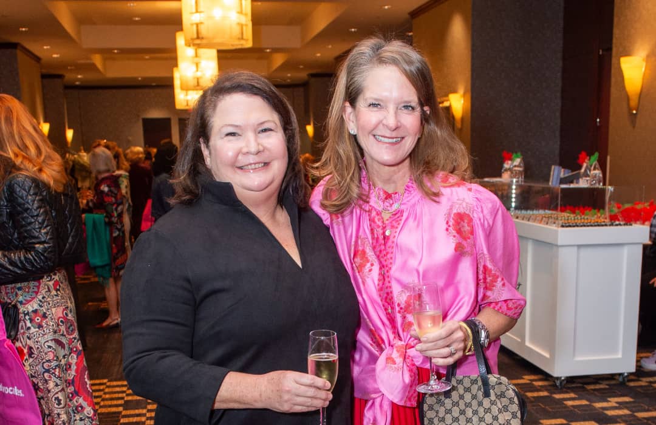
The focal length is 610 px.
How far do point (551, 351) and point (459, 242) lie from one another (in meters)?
2.75

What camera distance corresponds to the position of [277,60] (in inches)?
612

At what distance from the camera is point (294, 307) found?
1.38m

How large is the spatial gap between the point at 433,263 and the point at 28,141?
196 cm

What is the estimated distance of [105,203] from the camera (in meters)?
5.57

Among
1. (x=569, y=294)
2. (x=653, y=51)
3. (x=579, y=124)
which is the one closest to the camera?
(x=569, y=294)

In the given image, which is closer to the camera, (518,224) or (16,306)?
(16,306)

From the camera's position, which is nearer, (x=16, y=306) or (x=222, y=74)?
(x=222, y=74)

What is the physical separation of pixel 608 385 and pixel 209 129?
364 cm

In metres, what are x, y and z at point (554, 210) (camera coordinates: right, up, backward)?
(1.55, 0.01, -4.14)

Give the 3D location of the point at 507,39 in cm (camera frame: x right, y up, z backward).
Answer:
(240, 231, -809)

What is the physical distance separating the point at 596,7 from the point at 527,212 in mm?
4847

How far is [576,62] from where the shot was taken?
8.13m

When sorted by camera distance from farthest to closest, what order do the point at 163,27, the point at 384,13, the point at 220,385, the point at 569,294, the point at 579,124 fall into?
1. the point at 163,27
2. the point at 384,13
3. the point at 579,124
4. the point at 569,294
5. the point at 220,385

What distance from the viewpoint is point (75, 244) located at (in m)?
2.81

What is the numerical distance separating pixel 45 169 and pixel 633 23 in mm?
5982

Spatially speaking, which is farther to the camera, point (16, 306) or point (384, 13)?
point (384, 13)

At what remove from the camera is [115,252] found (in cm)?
560

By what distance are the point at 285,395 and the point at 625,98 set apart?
636 centimetres

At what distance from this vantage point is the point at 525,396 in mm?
3852

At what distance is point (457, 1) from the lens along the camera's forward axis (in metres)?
8.20

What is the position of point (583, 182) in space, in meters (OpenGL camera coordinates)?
(1.87, 0.22, -4.45)

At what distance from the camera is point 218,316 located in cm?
132
